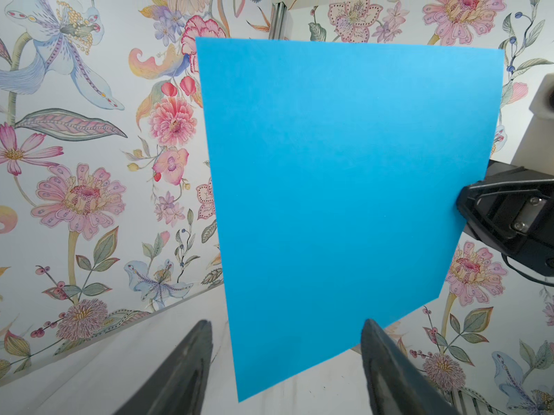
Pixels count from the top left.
In this image, the depth of the surface at [383, 295] is roughly 18.3 centimeters.
The nearer to the camera, of the surface at [430, 37] and the surface at [277, 46], is the surface at [277, 46].
The surface at [430, 37] and the surface at [56, 330] are 108.9 centimeters apart.
Of the surface at [216, 269] and the surface at [56, 330], the one sitting further away is the surface at [216, 269].
